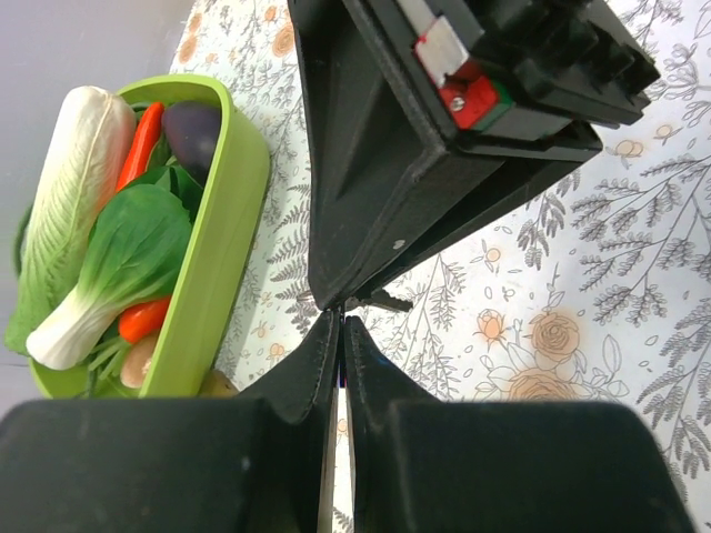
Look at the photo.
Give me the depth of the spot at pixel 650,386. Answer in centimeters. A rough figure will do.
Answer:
23 cm
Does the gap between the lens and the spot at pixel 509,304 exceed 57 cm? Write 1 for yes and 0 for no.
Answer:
0
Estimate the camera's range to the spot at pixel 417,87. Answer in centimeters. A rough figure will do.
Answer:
8 cm
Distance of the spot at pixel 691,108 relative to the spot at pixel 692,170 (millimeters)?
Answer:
37 mm
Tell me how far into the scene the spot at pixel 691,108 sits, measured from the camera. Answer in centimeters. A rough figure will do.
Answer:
24 cm
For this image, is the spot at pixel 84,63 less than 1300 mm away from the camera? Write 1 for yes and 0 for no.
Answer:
1
